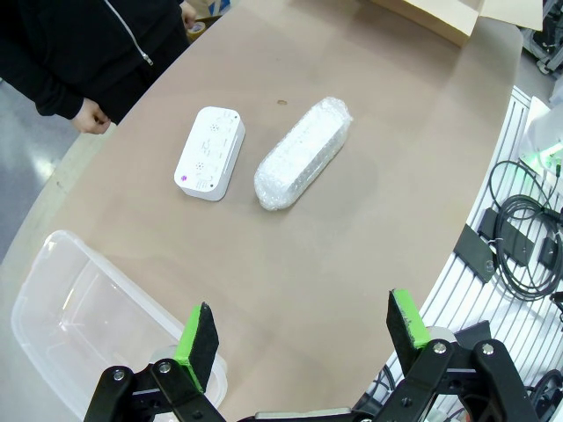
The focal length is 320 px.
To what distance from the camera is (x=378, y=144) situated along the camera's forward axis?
482 mm

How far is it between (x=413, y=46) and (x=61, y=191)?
1.794m

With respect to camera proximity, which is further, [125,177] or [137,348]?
[125,177]

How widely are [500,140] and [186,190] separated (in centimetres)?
70.8

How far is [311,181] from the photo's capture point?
0.474 meters

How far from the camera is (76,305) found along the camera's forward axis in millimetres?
451

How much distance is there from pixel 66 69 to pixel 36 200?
1427mm

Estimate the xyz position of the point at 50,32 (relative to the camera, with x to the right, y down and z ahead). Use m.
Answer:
(-0.434, -0.344, 0.414)

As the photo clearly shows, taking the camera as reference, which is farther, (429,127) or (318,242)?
(429,127)

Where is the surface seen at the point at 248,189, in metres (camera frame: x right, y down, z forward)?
(-0.048, -0.038, 0.478)

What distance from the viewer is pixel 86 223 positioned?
0.483 m

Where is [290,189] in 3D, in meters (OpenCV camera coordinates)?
(0.013, -0.033, 0.406)

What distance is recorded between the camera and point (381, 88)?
50.6 cm

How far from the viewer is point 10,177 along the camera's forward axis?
5.118 ft

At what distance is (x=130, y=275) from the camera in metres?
0.458

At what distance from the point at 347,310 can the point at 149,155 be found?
40.1cm

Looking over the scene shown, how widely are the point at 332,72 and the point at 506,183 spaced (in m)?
0.471

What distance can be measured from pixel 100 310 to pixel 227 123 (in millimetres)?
364

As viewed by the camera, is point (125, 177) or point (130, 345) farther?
point (125, 177)

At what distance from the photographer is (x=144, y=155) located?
50.5 cm

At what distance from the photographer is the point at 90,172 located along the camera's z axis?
507 mm
